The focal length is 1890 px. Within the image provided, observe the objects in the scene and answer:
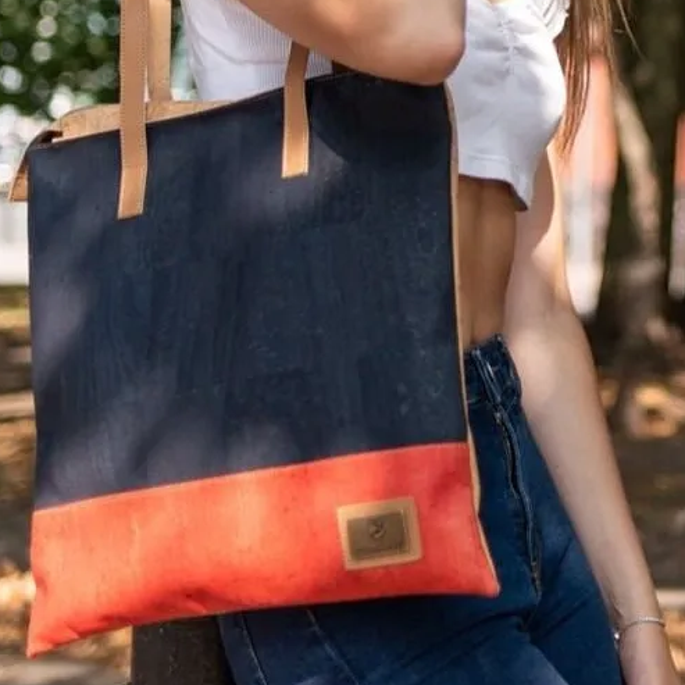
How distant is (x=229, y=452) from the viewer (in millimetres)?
1529

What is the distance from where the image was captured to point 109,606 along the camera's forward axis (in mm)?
1574

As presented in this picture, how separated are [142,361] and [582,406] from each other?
57 centimetres

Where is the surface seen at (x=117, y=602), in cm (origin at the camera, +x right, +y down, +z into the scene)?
(-19, 22, 157)

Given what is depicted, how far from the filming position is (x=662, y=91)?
10.6 metres

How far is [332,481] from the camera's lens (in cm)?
150

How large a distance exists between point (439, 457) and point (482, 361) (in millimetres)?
230

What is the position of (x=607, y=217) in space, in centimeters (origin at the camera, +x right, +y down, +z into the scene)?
(161, -76, 1153)

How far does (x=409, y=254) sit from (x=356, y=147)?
10 centimetres

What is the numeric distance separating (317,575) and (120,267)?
0.99 feet

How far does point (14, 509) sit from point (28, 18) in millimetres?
9386

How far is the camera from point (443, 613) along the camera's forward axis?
1553mm

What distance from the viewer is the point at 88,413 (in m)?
1.59

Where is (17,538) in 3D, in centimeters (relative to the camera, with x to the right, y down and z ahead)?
(-121, 73, 704)

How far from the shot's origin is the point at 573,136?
211 cm

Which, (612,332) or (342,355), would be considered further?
(612,332)

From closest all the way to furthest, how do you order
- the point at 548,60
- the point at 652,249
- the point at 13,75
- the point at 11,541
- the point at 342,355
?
the point at 342,355 → the point at 548,60 → the point at 11,541 → the point at 652,249 → the point at 13,75

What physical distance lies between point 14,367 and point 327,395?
408 inches

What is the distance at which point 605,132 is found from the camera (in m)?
41.5

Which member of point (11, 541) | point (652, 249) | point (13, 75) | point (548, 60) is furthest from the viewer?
point (13, 75)

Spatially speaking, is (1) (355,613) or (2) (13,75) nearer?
(1) (355,613)

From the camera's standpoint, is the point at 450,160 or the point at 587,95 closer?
the point at 450,160

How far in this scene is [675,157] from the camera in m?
11.6
